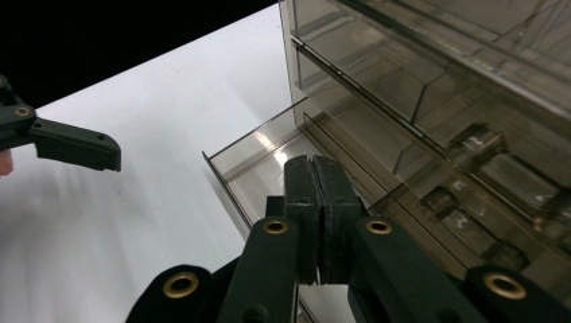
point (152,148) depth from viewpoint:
213mm
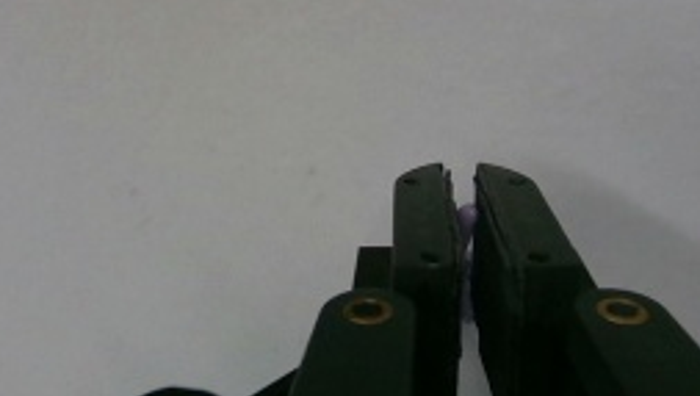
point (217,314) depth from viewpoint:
130mm
